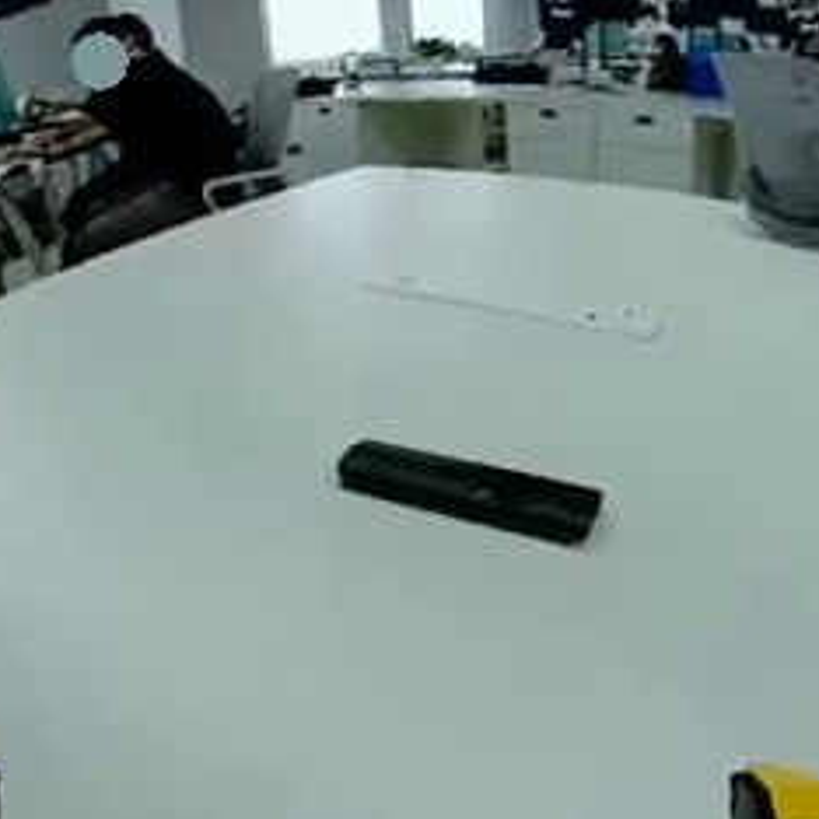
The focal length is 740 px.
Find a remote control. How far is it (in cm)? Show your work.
Location: (467, 491)
Endpoints: (337, 463), (597, 521)
Size in the image = sqrt((597 - 337)**2 + (521 - 463)**2) = 266 px
Physical size ~ 15.2 cm
Distance = focal length * physical size / size in the image = 740 * 15.2 / 266 = 42.3 cm
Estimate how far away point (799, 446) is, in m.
0.421
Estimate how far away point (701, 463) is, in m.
0.418
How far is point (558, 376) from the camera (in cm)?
53.1
